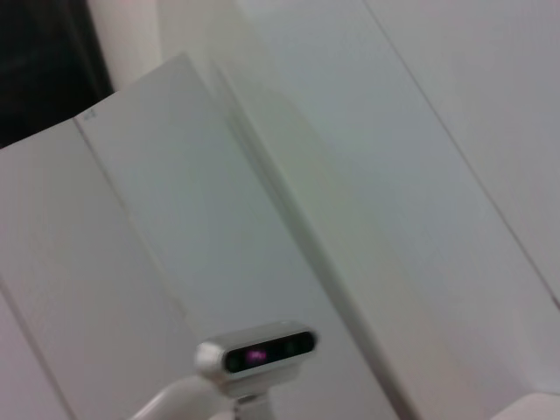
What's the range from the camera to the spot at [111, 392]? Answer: 130.0 centimeters
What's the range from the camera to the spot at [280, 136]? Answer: 117.2 centimeters
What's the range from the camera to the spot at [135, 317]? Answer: 133.2 centimeters
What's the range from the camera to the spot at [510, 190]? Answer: 60.7 centimeters
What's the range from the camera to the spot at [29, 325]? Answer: 130.6 centimeters
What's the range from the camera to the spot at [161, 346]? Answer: 132.6 centimeters
